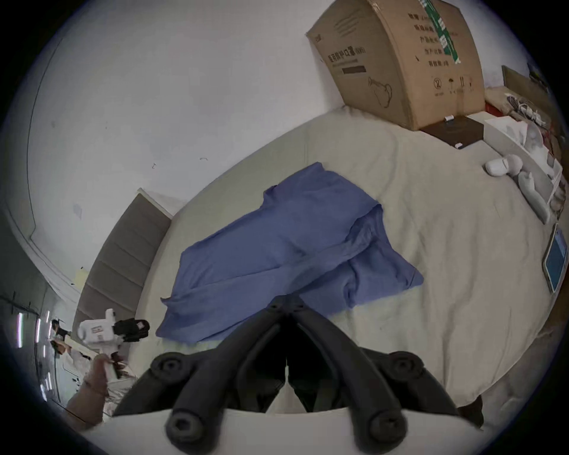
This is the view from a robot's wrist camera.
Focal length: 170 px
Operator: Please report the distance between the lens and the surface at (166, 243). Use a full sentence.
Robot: In camera coordinates, the surface at (166, 243) has a depth of 0.889 metres.
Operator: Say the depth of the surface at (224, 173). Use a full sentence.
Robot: The camera's distance to the surface at (224, 173) comes out to 1.038 metres.
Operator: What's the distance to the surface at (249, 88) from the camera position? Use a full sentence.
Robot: The surface at (249, 88) appears at a camera distance of 0.702 metres.
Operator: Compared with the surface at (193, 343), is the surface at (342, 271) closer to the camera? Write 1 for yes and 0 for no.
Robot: 1
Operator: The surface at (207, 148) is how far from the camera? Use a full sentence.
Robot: In this image, the depth of the surface at (207, 148) is roughly 0.920 metres.
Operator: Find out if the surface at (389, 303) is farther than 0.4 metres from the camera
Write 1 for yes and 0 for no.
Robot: 0
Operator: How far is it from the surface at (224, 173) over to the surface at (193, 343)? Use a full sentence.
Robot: The estimated distance from the surface at (193, 343) to the surface at (224, 173) is 0.989 metres.
